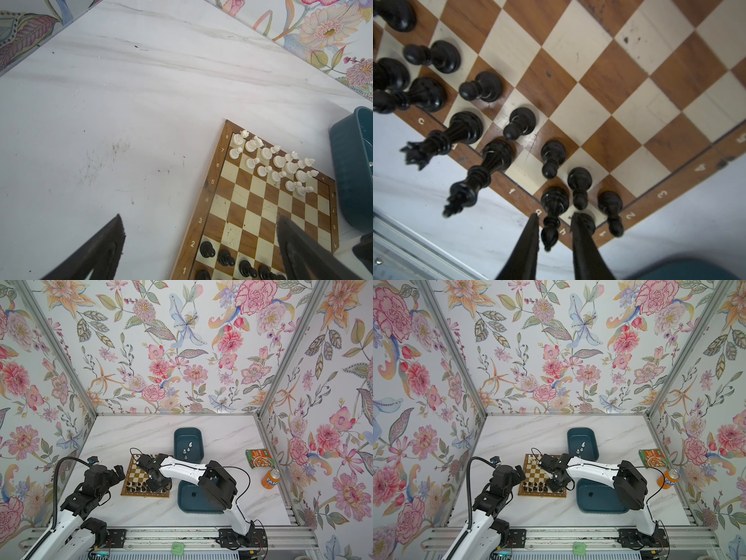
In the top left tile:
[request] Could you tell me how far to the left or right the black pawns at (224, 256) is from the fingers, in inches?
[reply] Something like 1.1 inches right.
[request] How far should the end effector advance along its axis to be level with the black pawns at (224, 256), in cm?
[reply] Roughly 4.4 centimetres ahead of the tips.
